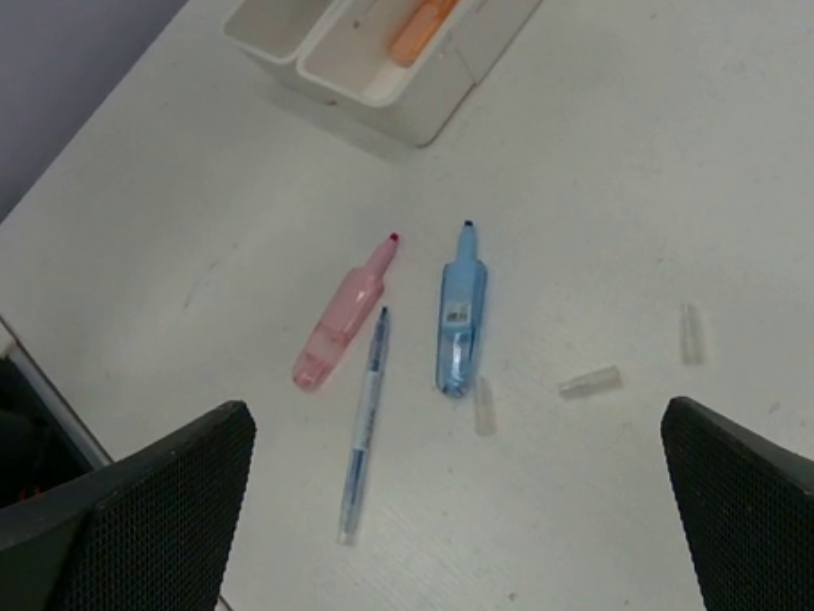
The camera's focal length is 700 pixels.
Euclidean distance to the pink marker located at x=361, y=288 from fingertips (cm)	31
distance camera to the blue pen located at x=375, y=359 (cm)	43
required lateral move for the blue pen located at x=375, y=359	left
